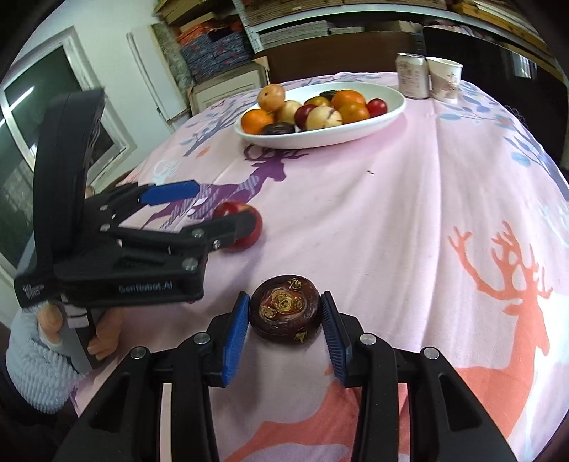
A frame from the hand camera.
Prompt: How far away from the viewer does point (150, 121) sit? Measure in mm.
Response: Measured from the camera, point (150, 121) is 1085 millimeters away.

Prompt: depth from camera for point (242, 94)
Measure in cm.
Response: The distance from the camera to point (242, 94) is 57.0 centimeters.

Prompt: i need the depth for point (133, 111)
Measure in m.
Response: From the lens, point (133, 111) is about 0.951 meters away.

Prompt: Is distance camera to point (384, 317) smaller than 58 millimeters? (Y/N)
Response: N

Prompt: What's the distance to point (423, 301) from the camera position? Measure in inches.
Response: The range from the camera to point (423, 301) is 4.2 inches.

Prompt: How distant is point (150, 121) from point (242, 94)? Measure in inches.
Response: From point (242, 94) to point (150, 121) it is 38.5 inches.

